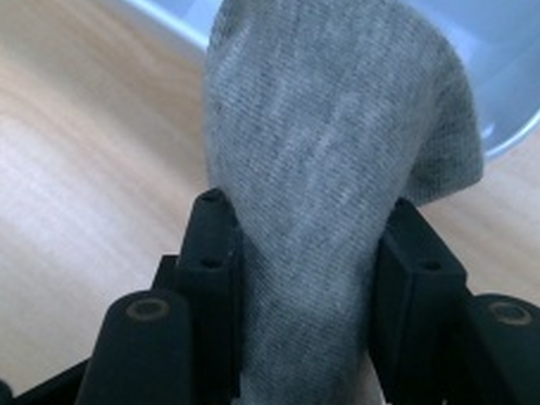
The scene depth at the sock seen at [324, 165] is 8.0 centimetres.
With the point at [91, 391] set to zero depth, the point at [255, 203] sits at 3.1 centimetres.
The distance from the camera to the point at [400, 229] is 8.6 centimetres.
The scene depth at the point at [267, 217] is 8.4 centimetres.
The distance between the lens and the point at [10, 353] is 22.0 centimetres.
In the depth comparison of the point at [196, 165] and the point at [327, 306], the closer one is the point at [327, 306].
